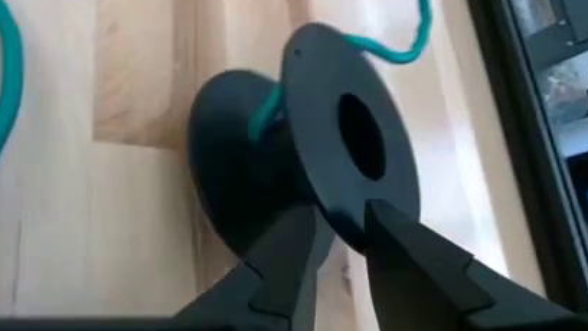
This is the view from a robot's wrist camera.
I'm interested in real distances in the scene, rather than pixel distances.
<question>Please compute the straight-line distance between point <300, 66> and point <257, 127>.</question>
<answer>Estimated: 2.5 centimetres.</answer>
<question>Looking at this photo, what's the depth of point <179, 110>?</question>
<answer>Looks like 13.7 centimetres.</answer>
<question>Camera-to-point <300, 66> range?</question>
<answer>The depth is 11.5 centimetres.</answer>
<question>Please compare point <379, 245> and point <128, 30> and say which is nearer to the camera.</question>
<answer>Point <379, 245> is closest.</answer>
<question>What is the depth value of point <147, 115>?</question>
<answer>13.1 centimetres or so.</answer>
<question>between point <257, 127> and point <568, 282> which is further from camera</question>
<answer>Point <568, 282> is further.</answer>
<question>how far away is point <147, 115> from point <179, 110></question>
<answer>Just about 1.0 centimetres.</answer>
